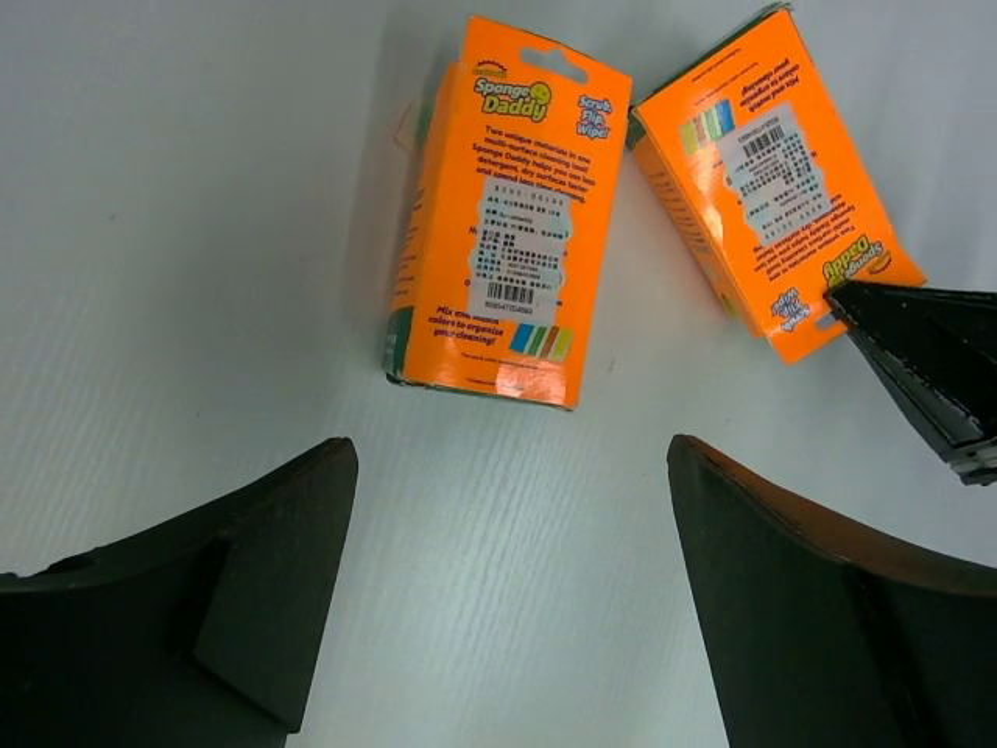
If this image were displayed normally, would the orange Scrub Daddy pack at (742, 147) show up on the left or right half?

right

If the photo were mistakenly rotated 180 degrees and then flipped top-to-bottom, which side of centre would the orange Scrub Daddy pack at (742, 147) be on, left or right?

left

A scan reads the image's pixels row by row starting from the top. Which does it reach first, the orange cardboard sponge pack at (496, 284) or the orange Scrub Daddy pack at (742, 147)?

the orange Scrub Daddy pack

Printing this photo line by line beginning at the top, would the orange Scrub Daddy pack at (742, 147) start printing later than the orange cardboard sponge pack at (496, 284)?

no

